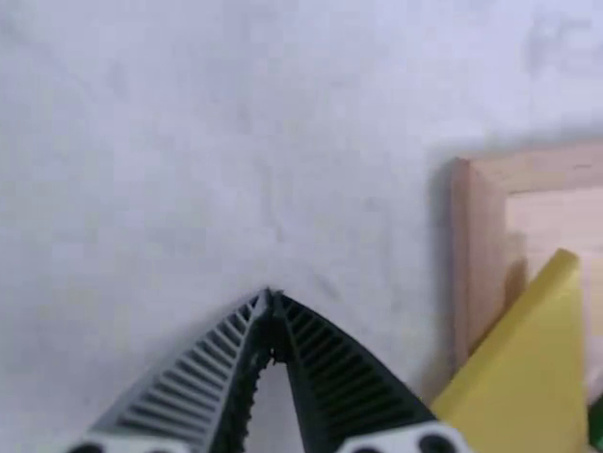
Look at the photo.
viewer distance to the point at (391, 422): 80 mm.
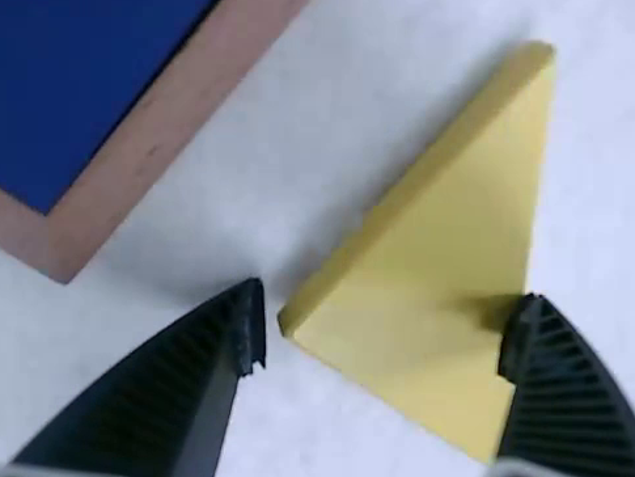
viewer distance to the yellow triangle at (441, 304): 124 mm.
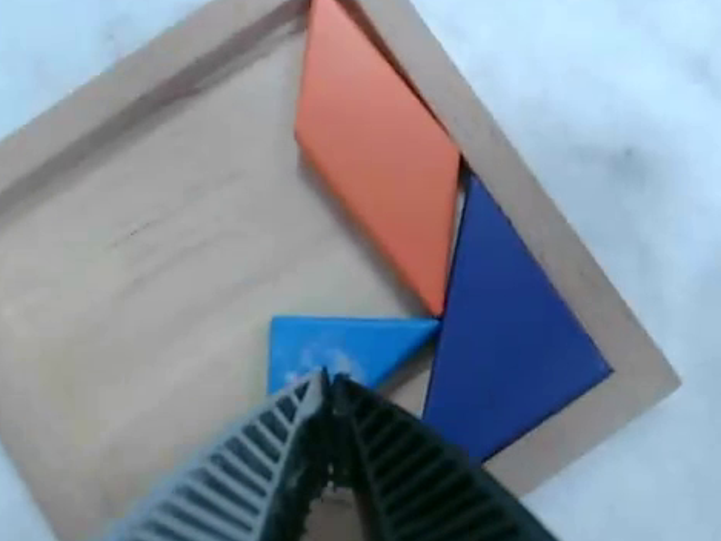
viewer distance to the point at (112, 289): 153 mm.
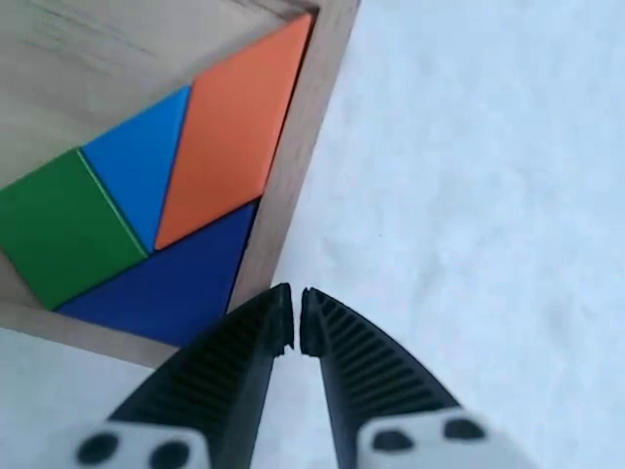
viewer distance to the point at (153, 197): 117 mm.
